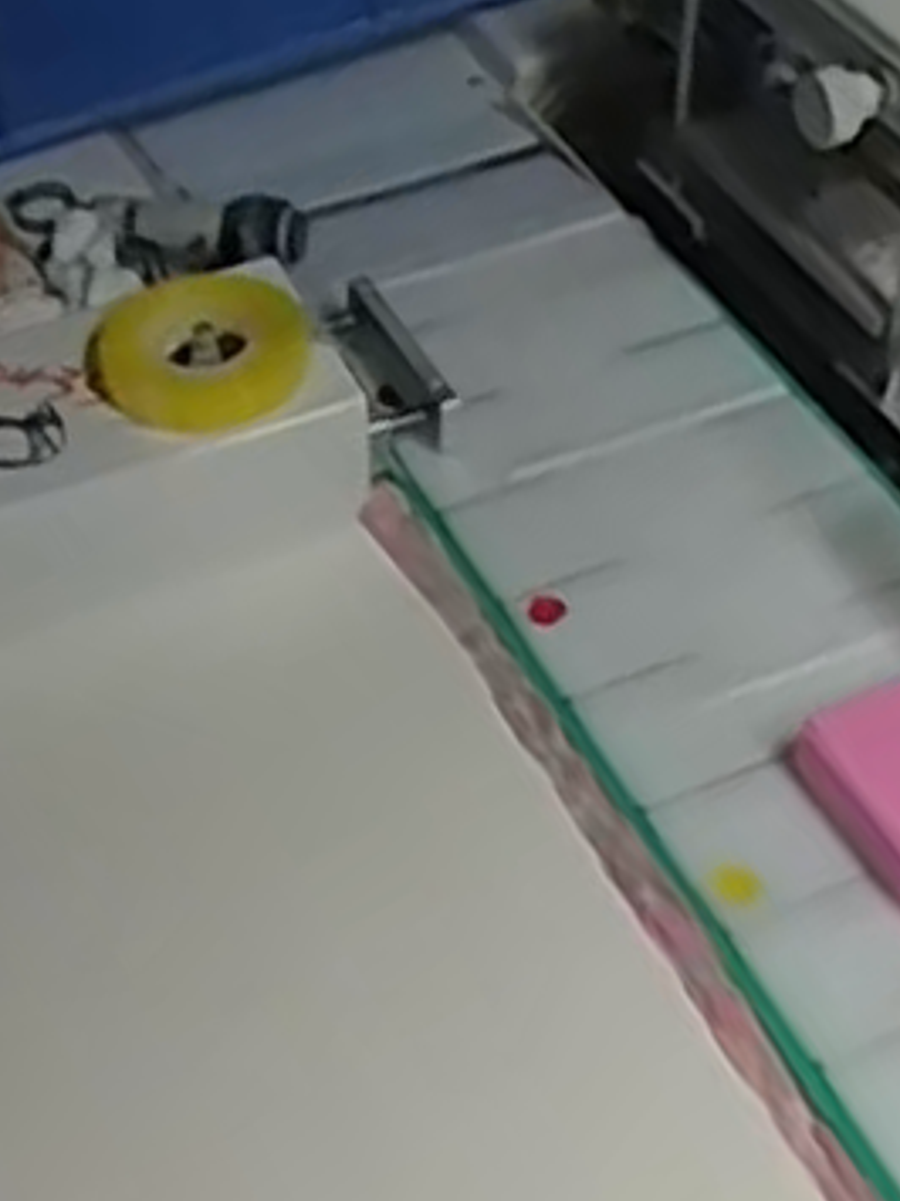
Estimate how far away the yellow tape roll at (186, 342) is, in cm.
53.5
